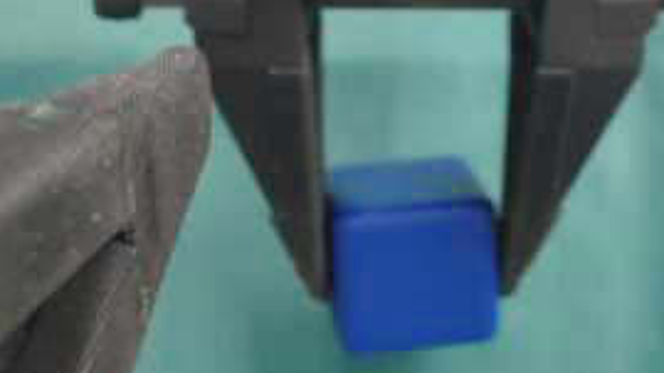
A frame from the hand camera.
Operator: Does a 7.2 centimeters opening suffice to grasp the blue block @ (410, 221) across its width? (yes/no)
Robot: yes
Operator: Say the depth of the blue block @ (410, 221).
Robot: roughly 35 centimeters
